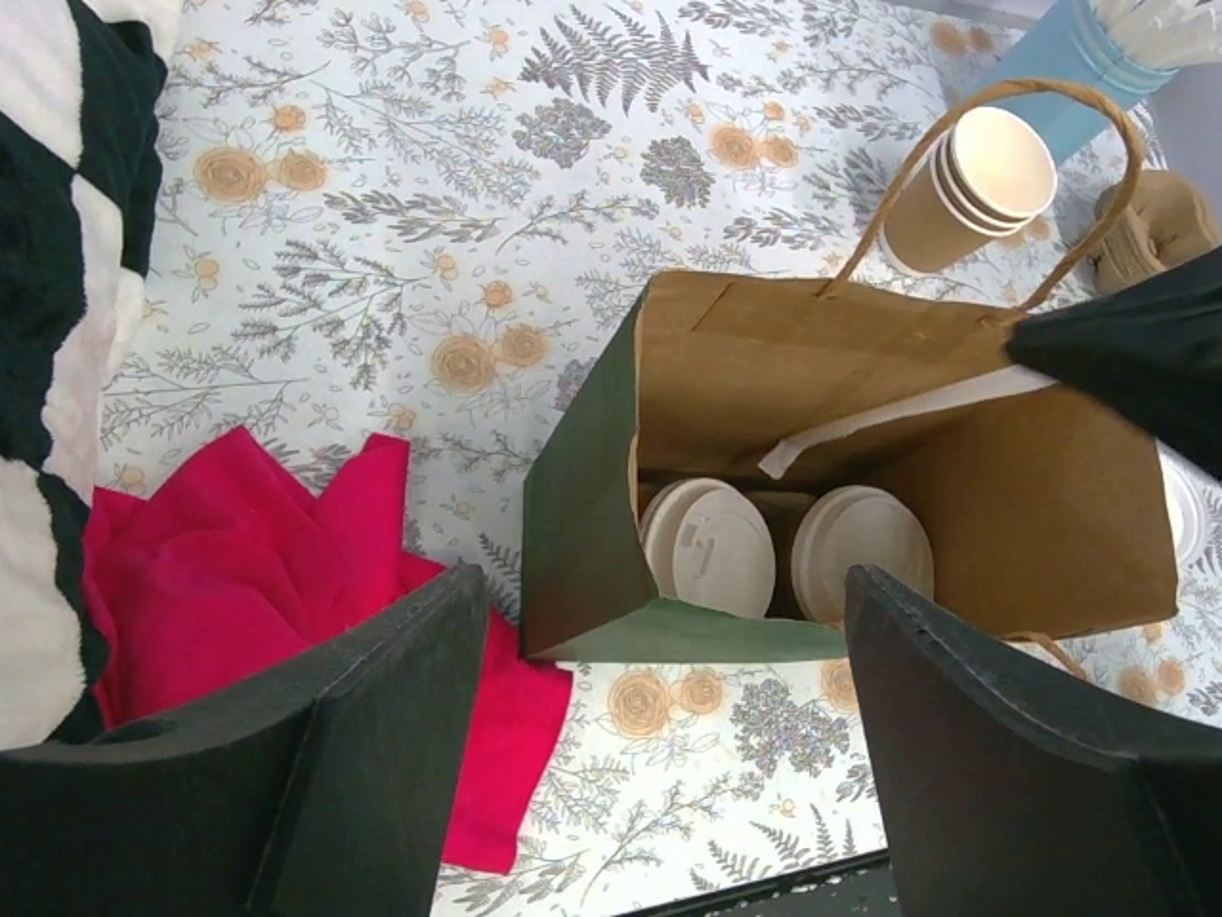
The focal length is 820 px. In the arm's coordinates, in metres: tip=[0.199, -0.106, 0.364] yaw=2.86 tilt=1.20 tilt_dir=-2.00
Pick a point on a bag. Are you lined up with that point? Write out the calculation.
Bag: at (747, 358)
Going straight down, the gripper lands at: (455, 673)
Error right in the image ≈ 0.086 m
Error up in the image ≈ 0.120 m
Image right, in the arm's axes = (cos(yaw), sin(yaw)) = (cos(2.86), sin(2.86)) = (-0.961, 0.278)
Image up, in the arm's axes = (-sin(yaw), cos(yaw)) = (-0.278, -0.961)
Move = error right * image right + error up * image up = 0.086 * (-0.961, 0.278) + 0.120 * (-0.278, -0.961) = (-0.116, -0.091) m
Goal = tip + move = (0.199, -0.106) + (-0.116, -0.091) = (0.083, -0.197) m
Length of the move = sqrt((-0.116)^2 + (-0.091)^2) = 0.147 m
Lined up (within 0.02 m)? 0.147 >= 0.02, so no
